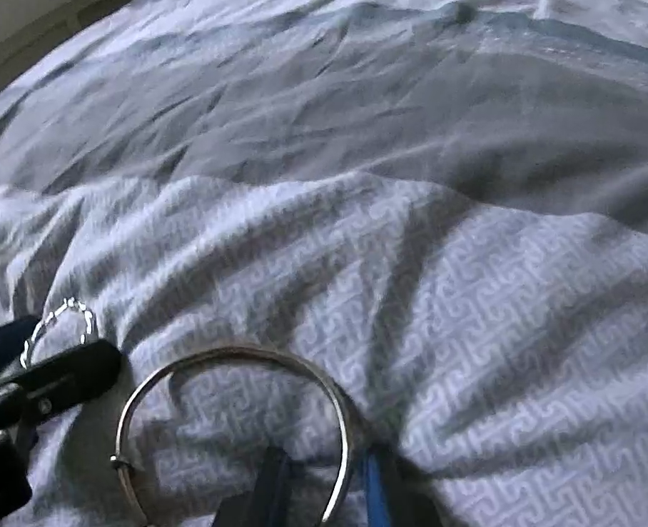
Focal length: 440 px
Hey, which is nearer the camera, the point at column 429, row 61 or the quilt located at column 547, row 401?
the quilt located at column 547, row 401
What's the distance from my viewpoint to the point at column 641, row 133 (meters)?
0.161 meters
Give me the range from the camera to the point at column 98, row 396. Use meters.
0.120 meters
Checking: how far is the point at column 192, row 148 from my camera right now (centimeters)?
20.4 centimeters
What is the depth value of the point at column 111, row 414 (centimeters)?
11.4 centimeters
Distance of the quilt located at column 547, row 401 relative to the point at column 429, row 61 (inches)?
8.0 inches
